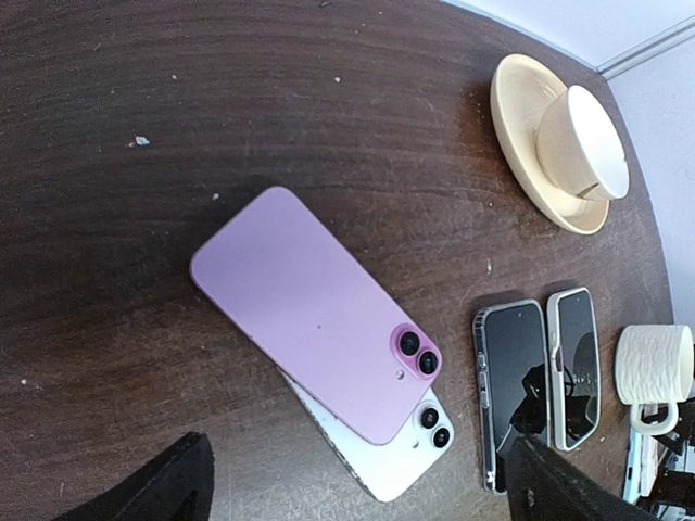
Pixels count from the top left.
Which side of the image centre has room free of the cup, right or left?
Left

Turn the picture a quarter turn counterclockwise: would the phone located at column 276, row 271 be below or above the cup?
Below

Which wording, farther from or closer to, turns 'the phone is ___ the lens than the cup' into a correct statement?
Closer to

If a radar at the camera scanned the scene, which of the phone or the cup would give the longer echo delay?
The cup

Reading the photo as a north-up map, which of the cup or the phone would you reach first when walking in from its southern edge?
The cup

